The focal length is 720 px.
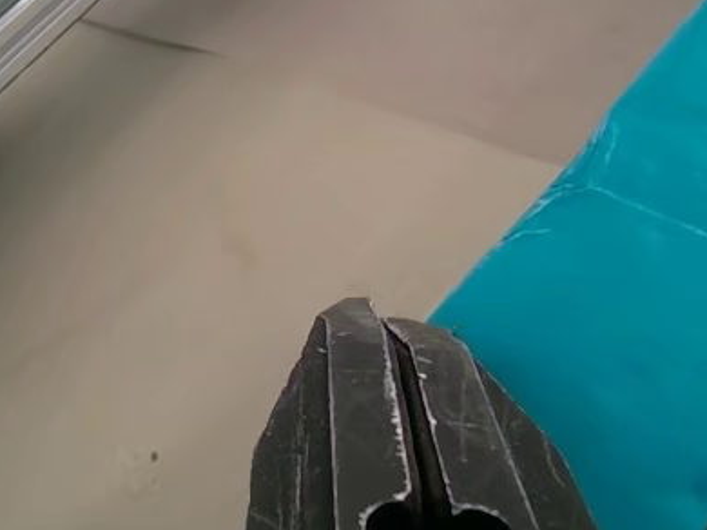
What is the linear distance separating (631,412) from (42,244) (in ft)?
0.892

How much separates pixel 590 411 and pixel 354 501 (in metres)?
0.055

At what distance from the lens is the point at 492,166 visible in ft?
0.870

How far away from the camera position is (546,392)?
10.8cm

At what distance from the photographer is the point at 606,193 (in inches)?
4.87

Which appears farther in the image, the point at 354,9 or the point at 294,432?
the point at 354,9

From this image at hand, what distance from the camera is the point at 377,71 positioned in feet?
1.061

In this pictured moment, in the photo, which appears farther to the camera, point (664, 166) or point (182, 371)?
point (182, 371)

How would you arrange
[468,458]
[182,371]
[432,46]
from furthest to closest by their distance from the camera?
[432,46]
[182,371]
[468,458]

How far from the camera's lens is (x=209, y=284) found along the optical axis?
26.4cm

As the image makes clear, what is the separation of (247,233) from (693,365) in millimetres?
197

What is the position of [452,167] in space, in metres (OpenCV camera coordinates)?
(0.037, -0.036, 0.270)

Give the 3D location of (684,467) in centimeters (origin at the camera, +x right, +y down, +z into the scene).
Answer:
(4.4, 2.7, 9.6)

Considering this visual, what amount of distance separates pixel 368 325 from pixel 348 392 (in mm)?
13

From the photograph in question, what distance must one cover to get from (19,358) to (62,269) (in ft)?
0.144

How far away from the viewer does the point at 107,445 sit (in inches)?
8.97

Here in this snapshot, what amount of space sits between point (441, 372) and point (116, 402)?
0.188 meters

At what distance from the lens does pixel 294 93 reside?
33.1 centimetres

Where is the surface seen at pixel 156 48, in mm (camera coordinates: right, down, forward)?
(-107, -117, 389)

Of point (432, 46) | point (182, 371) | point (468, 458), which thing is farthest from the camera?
point (432, 46)

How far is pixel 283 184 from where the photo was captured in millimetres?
290

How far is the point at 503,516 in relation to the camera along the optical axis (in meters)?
0.061

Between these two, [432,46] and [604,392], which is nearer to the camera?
[604,392]
